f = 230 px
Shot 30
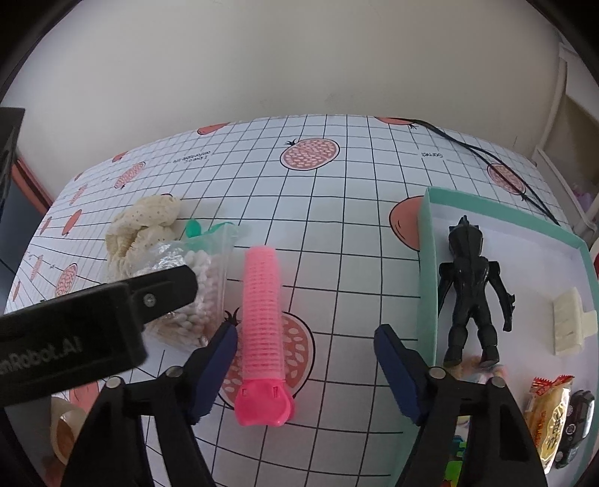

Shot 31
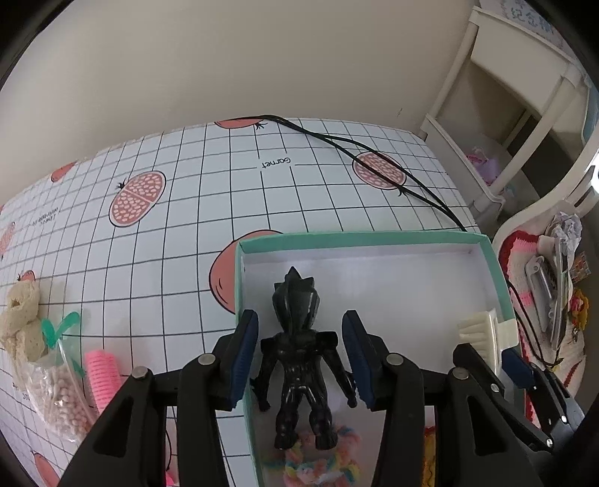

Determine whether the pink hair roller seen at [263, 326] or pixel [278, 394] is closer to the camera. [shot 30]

pixel [278, 394]

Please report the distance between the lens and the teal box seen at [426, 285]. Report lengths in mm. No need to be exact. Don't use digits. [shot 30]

one hundred twenty-four millimetres

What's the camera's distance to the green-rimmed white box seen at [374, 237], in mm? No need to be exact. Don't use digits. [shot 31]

one hundred fifty-four millimetres

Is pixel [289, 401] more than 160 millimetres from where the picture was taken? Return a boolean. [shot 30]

false

